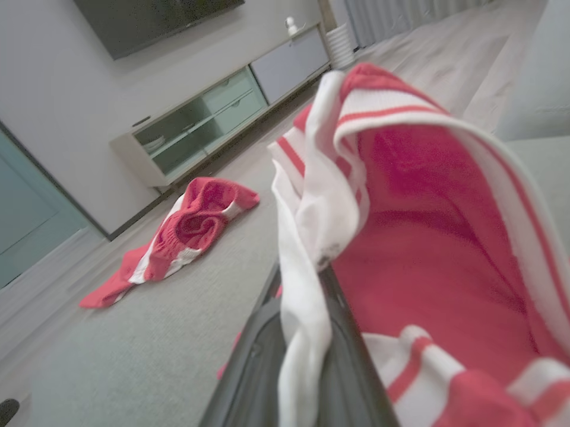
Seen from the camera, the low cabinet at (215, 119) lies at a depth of 2.06 m.
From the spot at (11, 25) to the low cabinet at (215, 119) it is 1.14 m.
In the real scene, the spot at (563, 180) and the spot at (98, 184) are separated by 2.21 m, point to point.
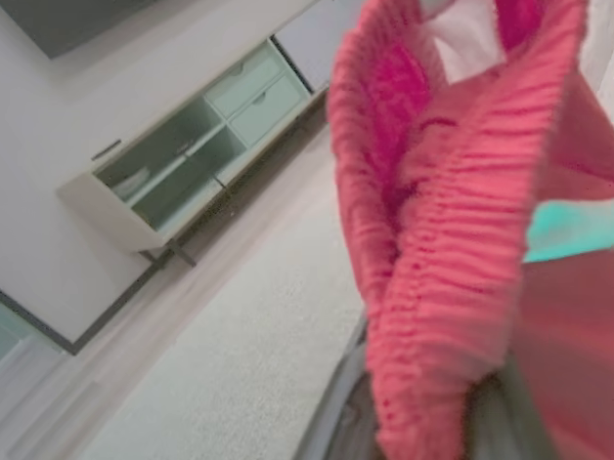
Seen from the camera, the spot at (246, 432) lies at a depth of 0.31 m.
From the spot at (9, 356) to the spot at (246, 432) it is 2.82 m.
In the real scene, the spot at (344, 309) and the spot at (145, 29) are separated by 2.30 m, point to point.
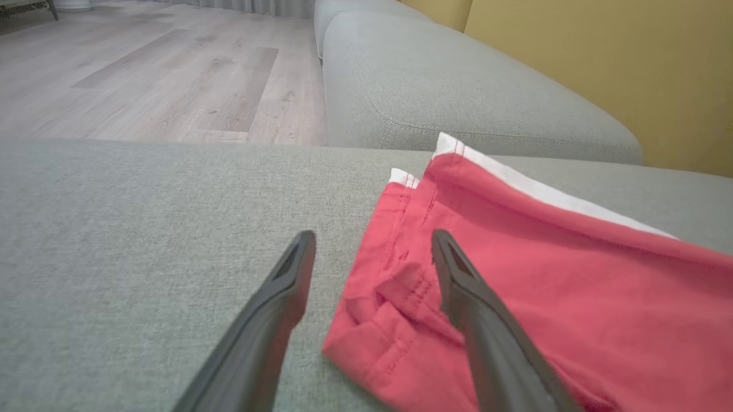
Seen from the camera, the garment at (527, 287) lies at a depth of 0.13 m.
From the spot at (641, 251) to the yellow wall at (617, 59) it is 0.73 m.
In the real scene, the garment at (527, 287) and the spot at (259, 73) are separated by 1.64 m, point to point.
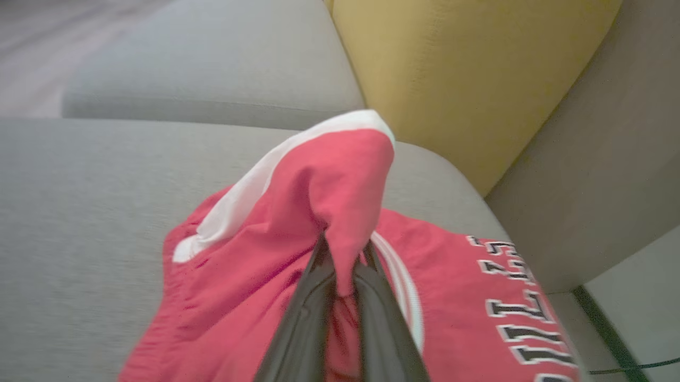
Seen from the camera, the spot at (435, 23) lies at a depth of 0.36 m.
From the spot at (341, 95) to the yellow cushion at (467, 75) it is 0.24 m.
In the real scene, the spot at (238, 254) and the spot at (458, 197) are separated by 0.29 m, point to point.
